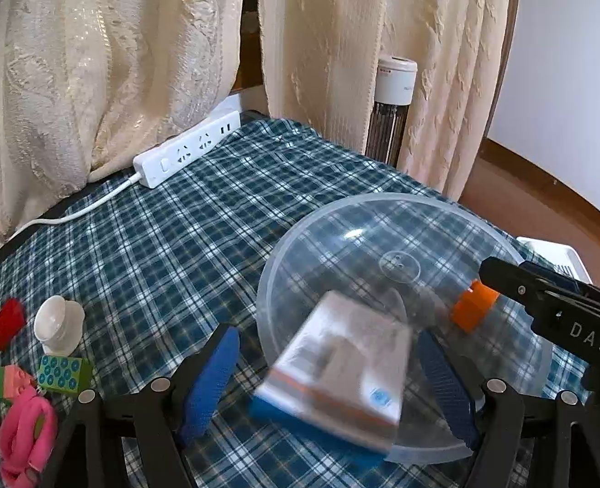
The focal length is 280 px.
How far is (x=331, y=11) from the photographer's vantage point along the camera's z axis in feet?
1.179

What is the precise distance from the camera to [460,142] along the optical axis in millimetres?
1128

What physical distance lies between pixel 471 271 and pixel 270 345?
0.194 meters

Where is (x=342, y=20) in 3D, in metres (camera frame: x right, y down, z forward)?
(0.060, -0.379, 0.363)

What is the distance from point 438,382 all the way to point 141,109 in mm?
464

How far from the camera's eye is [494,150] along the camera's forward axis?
1930mm

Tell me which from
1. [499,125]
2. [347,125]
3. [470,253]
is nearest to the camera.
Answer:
[470,253]

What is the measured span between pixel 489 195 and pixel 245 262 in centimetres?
190.7

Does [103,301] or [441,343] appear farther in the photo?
[103,301]

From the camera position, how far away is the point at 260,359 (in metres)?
0.183

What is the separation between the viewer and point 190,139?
0.360 metres

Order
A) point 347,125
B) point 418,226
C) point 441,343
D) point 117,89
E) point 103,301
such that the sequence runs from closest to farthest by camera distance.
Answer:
point 441,343 → point 103,301 → point 418,226 → point 117,89 → point 347,125

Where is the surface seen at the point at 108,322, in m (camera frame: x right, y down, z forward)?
(-0.172, 0.067, 0.200)

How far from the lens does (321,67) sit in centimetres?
44.9

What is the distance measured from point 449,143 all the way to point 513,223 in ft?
2.724

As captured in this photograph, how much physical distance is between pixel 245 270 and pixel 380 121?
49.1 cm

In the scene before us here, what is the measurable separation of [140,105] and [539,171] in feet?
8.670

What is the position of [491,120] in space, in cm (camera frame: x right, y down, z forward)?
(159.3, -107.8, 181.2)

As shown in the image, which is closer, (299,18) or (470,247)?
(470,247)

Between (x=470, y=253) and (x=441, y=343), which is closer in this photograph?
(x=441, y=343)

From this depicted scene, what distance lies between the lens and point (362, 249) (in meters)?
0.253

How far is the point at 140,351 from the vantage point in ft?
0.602

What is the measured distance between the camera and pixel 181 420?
62 millimetres
